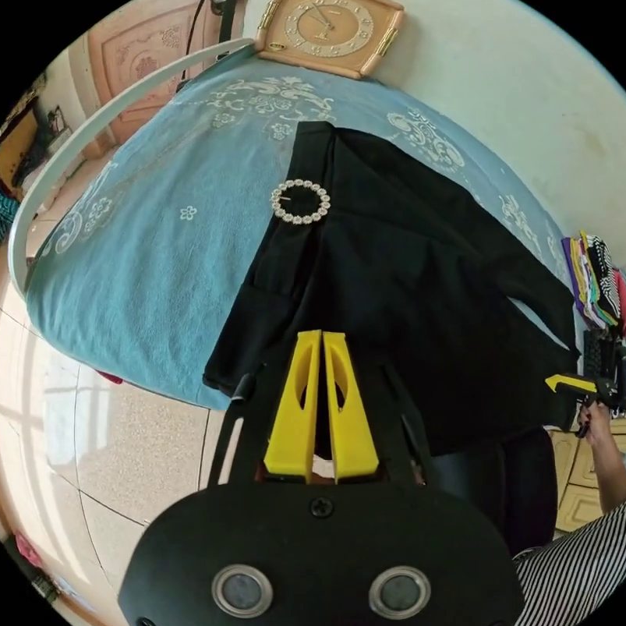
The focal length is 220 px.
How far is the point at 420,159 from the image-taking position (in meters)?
0.397

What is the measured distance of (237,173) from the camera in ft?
0.906

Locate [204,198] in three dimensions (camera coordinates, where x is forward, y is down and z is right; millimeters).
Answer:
(254, -156, -143)

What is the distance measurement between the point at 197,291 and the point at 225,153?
0.236 meters

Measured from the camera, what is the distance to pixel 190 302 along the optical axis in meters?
0.216

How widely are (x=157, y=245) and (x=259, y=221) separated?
5.09 inches

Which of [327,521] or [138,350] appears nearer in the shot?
[327,521]

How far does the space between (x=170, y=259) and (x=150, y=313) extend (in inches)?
2.59

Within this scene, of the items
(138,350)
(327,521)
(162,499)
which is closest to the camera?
(327,521)

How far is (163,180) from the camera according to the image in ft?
0.807

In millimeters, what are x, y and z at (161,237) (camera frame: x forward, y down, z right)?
(226, -97, -184)

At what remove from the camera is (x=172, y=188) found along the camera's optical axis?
0.246 metres

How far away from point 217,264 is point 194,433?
719mm

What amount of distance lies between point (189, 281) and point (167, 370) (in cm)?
10.0

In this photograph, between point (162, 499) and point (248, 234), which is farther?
point (162, 499)

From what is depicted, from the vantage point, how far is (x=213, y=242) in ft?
0.788

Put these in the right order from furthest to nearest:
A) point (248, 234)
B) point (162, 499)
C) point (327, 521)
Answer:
1. point (162, 499)
2. point (248, 234)
3. point (327, 521)

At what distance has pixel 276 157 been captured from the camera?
0.300m

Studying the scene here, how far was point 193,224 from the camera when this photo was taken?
0.241 metres

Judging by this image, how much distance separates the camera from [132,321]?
19.4 cm

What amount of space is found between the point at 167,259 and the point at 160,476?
88.1cm

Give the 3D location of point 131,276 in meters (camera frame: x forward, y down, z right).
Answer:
(0.204, -0.049, -0.211)

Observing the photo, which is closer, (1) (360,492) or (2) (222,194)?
(1) (360,492)
